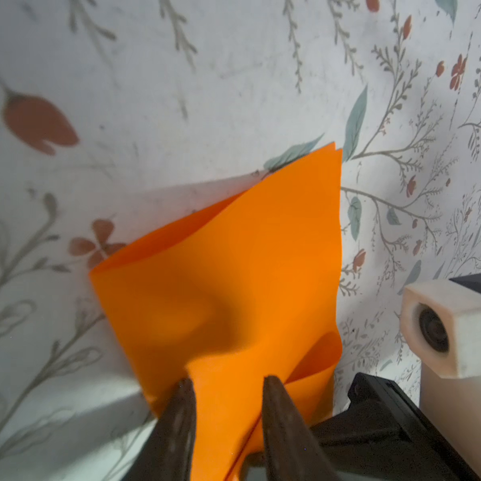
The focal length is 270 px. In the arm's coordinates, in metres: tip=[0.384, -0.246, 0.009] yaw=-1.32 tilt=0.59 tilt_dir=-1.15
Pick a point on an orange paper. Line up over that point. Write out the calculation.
Orange paper: pixel (218, 294)
Going straight down, the gripper lands at: (215, 375)
Gap right in the image ≈ 0.002 m
Gap up in the image ≈ 0.032 m
Image right, in the arm's axes = (cos(yaw), sin(yaw)) = (cos(-1.32), sin(-1.32)) = (0.248, -0.969)
Image up, in the arm's axes = (-sin(yaw), cos(yaw)) = (0.969, 0.248)
Move = gap right · image right + gap up · image up = 0.002 · (0.248, -0.969) + 0.032 · (0.969, 0.248) = (0.032, 0.006) m
Goal = tip + move = (0.384, -0.246) + (0.032, 0.006) = (0.416, -0.240) m
Distance to move = √(0.032² + 0.006²) = 0.033 m
Lined up to begin with (within 0.02 m)? 0.033 ≥ 0.02, so no
